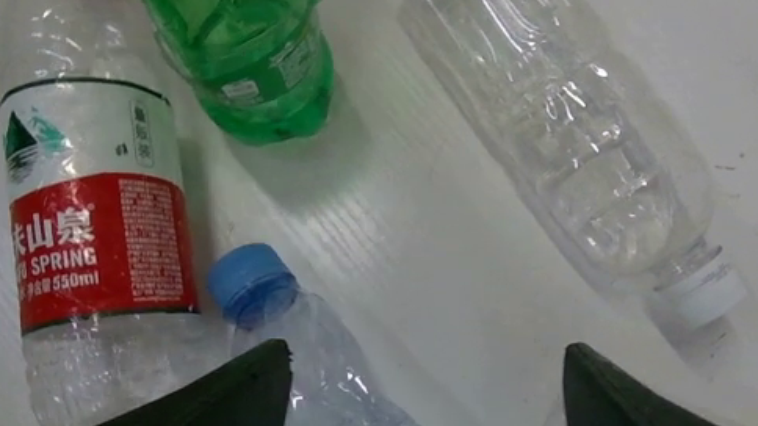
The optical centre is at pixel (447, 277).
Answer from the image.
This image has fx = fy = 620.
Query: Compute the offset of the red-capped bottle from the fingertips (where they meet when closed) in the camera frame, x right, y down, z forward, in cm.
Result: (-11.8, -0.2, 7.5)
